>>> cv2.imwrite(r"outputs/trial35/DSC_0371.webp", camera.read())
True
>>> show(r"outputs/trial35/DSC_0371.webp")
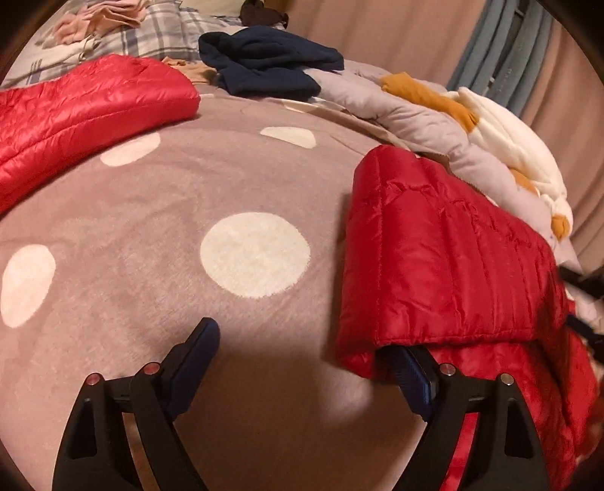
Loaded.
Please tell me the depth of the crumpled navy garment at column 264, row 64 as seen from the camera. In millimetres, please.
The crumpled navy garment at column 264, row 64 sits about 359 millimeters away.
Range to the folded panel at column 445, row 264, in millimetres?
106 millimeters, roughly.
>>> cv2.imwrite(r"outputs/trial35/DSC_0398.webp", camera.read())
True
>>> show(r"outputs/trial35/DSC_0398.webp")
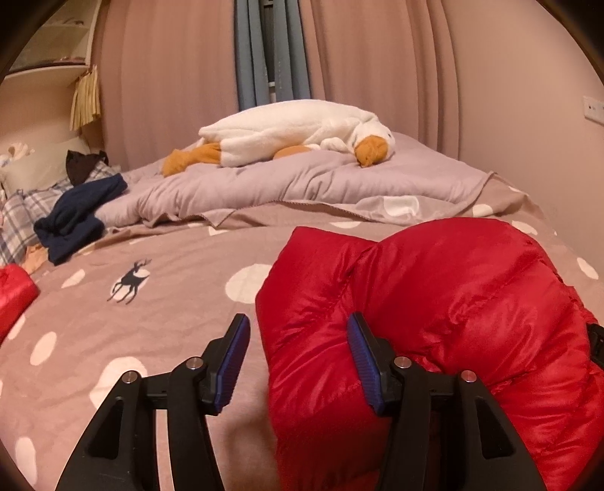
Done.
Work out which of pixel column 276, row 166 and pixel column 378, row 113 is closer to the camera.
Pixel column 276, row 166 is nearer.
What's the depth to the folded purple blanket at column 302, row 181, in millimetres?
I'd estimate 405 millimeters.
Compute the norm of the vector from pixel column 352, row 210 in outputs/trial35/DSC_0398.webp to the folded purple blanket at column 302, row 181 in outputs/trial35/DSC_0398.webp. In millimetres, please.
That's roughly 107 millimeters.
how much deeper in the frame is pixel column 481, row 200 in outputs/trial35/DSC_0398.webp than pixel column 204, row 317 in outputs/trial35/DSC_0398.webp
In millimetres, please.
154 millimeters farther.
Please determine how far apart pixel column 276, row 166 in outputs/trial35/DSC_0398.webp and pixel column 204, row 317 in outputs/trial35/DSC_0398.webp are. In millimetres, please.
Straight line: 311 millimeters.
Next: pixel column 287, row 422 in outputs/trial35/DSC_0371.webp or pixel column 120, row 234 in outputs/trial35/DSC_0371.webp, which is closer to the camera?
That's pixel column 287, row 422 in outputs/trial35/DSC_0371.webp.
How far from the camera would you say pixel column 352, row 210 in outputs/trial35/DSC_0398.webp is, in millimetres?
371 millimeters from the camera.
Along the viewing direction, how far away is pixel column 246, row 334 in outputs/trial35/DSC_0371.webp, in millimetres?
Maybe 110 millimeters.
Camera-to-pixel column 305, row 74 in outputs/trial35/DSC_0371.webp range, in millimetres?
The camera is 386 millimeters from pixel column 305, row 74 in outputs/trial35/DSC_0371.webp.
